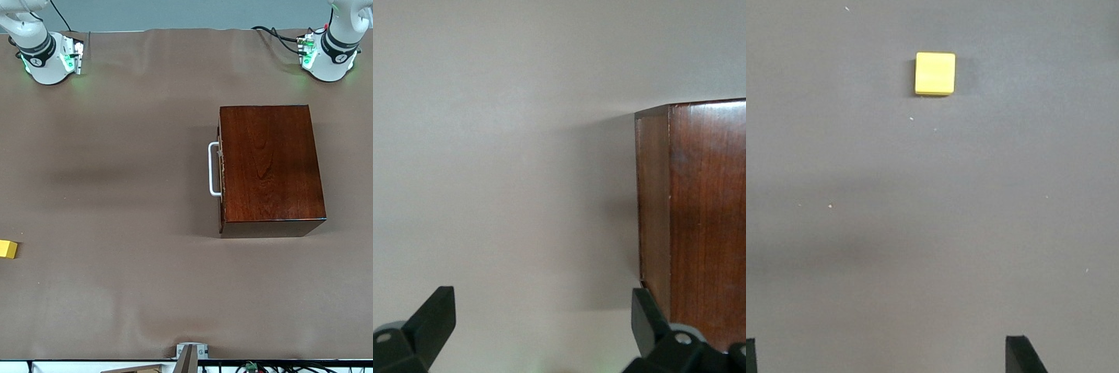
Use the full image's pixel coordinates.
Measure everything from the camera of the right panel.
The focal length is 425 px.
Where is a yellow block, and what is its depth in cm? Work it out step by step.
Pixel: (936, 75)
Opposite edges: (934, 95), (935, 51)
Span in the image = √((935 - 934)² + (95 - 51)²) = 44 px
True span ≈ 5.5 cm
Depth = focal length × true span / span in the image = 425 × 5.5 / 44 = 53.1 cm
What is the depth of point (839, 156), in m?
0.610
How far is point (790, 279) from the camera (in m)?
0.641
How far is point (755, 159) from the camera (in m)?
0.613
